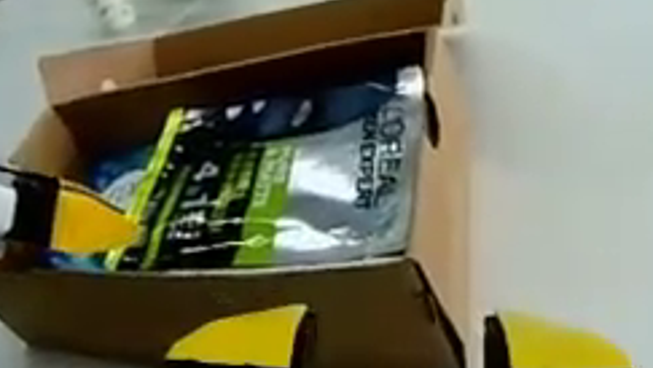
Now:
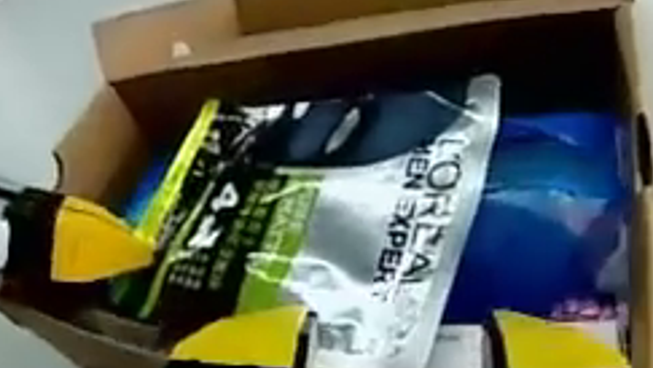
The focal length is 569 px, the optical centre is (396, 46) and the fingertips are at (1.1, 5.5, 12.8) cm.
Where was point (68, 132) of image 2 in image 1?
[18, 146]
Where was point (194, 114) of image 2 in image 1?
[163, 115]
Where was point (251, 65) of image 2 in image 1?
[168, 86]
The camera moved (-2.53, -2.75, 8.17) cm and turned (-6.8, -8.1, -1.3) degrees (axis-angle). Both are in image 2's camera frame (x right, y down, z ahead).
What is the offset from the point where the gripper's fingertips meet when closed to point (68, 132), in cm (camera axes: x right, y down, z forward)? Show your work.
Same point in image 1: (18, 146)
Lens distortion: too large to triangulate
Estimated depth: about 28.3 cm
Right of the camera: about -18.7 cm
Down from the camera: about 4.9 cm
Offset = (right, down, depth) - fingertips = (-18.7, 4.9, 28.3) - (1.1, 5.5, 12.8) = (-19.8, -0.6, 15.5) cm
If I closed now, would that point be between the fingertips? no
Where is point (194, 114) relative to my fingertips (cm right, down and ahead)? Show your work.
Same point in image 1: (163, 115)
Lens distortion: too large to triangulate
Estimated depth: about 31.3 cm
Right of the camera: about -11.6 cm
Down from the camera: about 3.9 cm
Offset = (right, down, depth) - fingertips = (-11.6, 3.9, 31.3) - (1.1, 5.5, 12.8) = (-12.7, -1.6, 18.5) cm
If I closed now, would that point be between the fingertips? no
